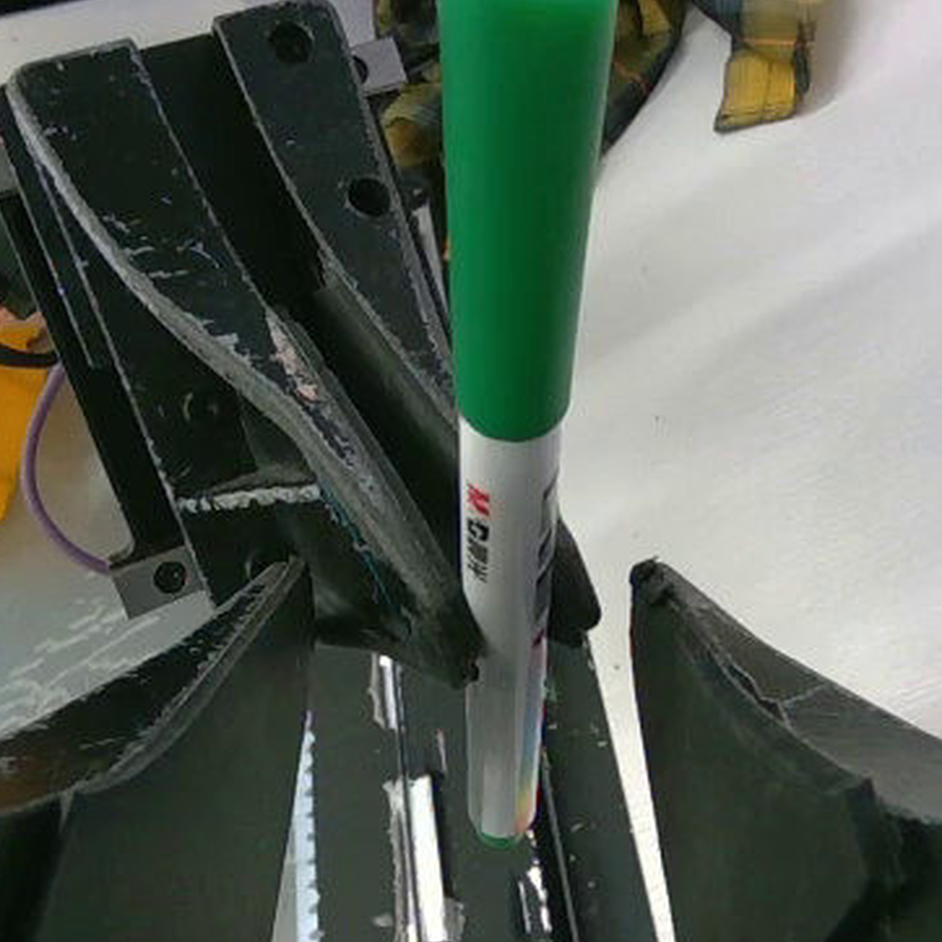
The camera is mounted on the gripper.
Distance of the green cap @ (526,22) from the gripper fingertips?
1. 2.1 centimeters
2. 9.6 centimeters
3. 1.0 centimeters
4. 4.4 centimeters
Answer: 2.
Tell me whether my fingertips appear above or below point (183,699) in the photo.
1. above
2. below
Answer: 1.
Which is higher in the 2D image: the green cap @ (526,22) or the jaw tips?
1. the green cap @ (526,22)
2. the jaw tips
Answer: 1.
